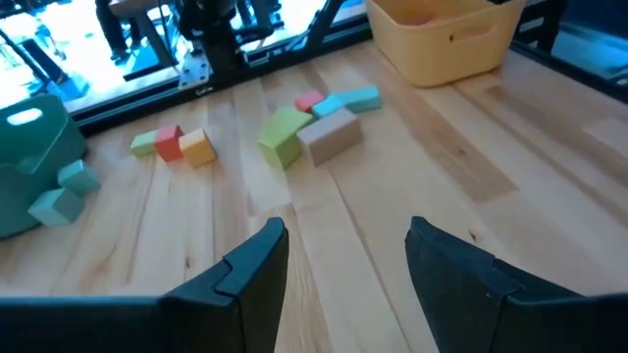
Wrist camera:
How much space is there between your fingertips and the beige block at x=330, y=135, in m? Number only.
0.215
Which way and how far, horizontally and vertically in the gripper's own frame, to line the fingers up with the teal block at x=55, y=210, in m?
left 0.293 / down 0.092
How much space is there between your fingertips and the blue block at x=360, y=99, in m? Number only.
0.288
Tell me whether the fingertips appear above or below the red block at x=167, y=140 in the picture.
below
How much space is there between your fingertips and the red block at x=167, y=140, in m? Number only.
0.337
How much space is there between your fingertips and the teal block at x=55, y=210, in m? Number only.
0.372
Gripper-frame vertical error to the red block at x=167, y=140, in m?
down 0.031
